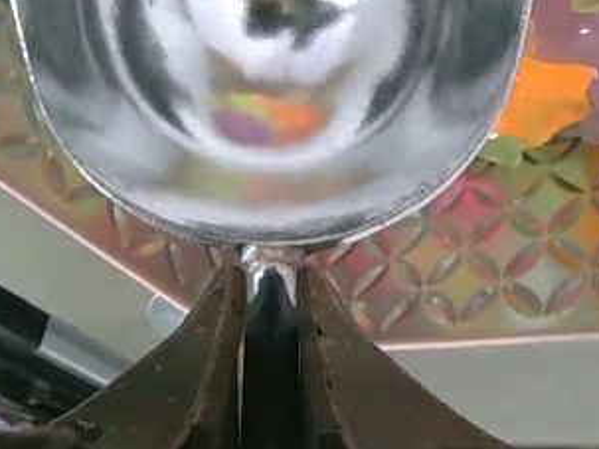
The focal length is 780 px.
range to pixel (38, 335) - 36.8 cm
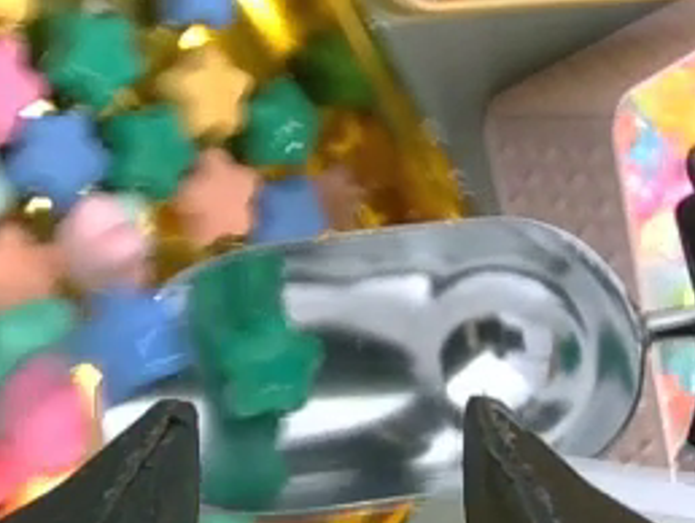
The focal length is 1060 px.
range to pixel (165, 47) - 25.4 cm
